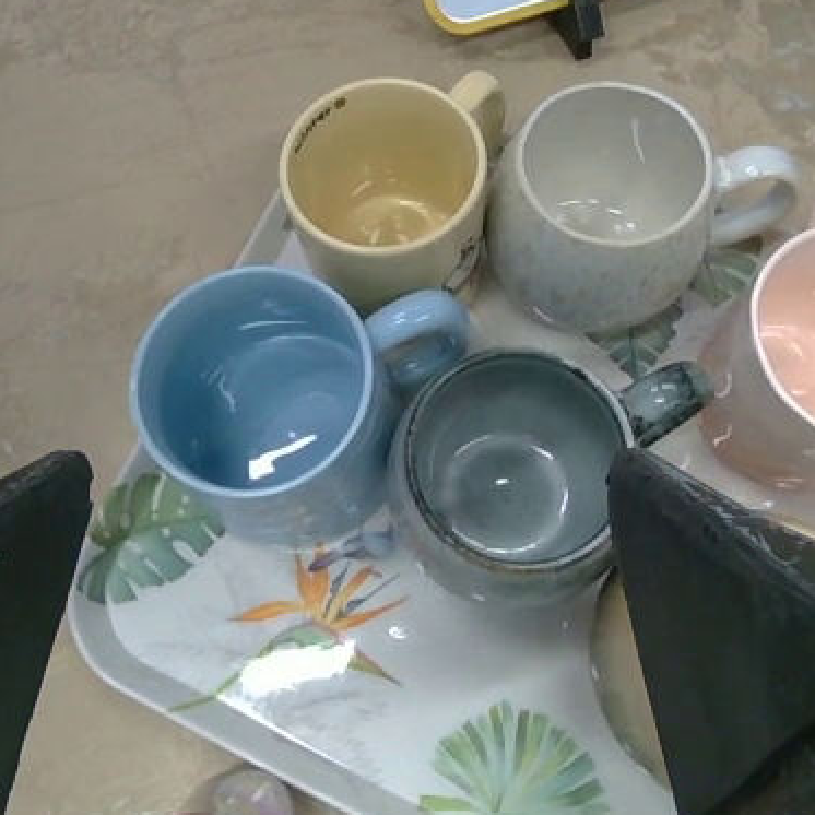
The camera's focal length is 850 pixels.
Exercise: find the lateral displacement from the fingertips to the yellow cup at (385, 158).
Right 0.6 centimeters.
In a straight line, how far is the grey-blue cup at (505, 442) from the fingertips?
22.6 centimeters.
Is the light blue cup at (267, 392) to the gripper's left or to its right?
Left.
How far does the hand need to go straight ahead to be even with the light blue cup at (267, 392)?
15.7 centimeters.
